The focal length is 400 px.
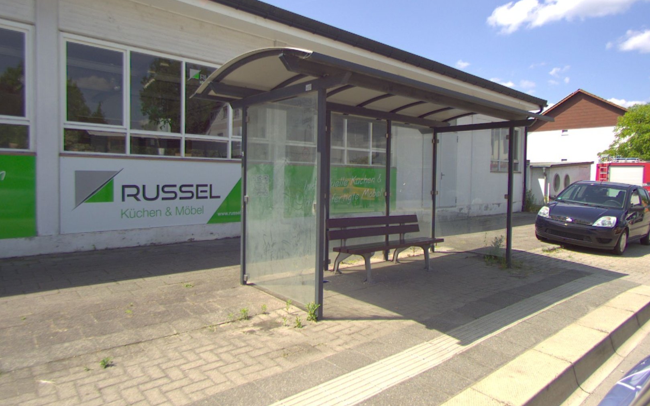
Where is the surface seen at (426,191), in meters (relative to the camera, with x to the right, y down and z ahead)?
(3.30, -0.37, 13.14)

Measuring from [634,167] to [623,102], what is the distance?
74.9 feet

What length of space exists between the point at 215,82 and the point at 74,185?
366 centimetres

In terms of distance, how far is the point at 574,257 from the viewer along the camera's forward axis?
757 cm

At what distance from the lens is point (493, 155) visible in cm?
1670

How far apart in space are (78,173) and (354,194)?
664 cm

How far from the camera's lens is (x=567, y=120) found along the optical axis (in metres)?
38.1

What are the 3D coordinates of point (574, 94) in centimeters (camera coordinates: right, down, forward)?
(2310, -972, 3756)

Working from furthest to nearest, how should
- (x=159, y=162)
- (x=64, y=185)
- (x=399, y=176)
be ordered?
(x=399, y=176) > (x=159, y=162) > (x=64, y=185)

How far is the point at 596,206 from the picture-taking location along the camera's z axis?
886 centimetres

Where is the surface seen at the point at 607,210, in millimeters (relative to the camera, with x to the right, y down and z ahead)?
(5864, 137, 8538)

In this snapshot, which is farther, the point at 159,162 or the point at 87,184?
the point at 159,162

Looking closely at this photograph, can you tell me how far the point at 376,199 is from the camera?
1155cm

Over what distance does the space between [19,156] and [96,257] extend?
188 cm

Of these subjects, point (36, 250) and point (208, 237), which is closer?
point (36, 250)

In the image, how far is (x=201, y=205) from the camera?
26.0ft

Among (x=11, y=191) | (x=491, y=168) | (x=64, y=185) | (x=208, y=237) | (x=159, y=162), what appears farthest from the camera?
(x=491, y=168)

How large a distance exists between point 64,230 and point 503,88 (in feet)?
47.4

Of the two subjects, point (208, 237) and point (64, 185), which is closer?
point (64, 185)

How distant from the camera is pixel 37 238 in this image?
20.0 feet

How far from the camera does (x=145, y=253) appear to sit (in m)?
6.54

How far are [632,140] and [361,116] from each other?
34.9 metres

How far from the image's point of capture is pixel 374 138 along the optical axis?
1762 cm
